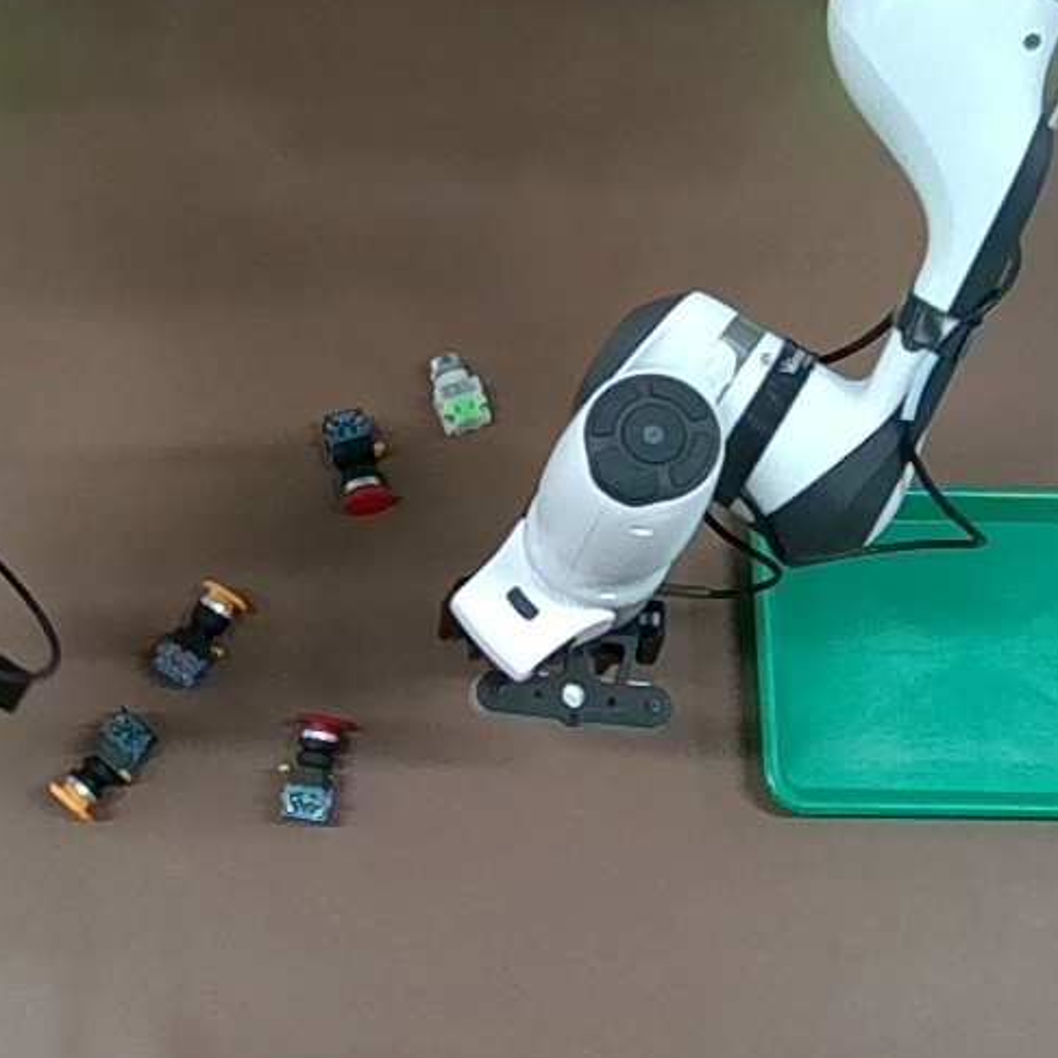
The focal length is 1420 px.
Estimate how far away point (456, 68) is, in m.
1.27
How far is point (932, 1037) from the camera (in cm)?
98.6
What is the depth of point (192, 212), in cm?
123.2
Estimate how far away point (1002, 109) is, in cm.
67.6
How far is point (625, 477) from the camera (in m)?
0.71
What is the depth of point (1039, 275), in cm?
119.2
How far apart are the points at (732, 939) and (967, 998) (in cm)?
16.5
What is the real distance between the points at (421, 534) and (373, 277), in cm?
23.7
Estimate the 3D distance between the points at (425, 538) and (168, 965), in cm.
37.3
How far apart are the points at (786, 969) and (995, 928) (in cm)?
15.3
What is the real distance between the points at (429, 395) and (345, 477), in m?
0.10
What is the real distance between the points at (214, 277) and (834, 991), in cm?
73.8
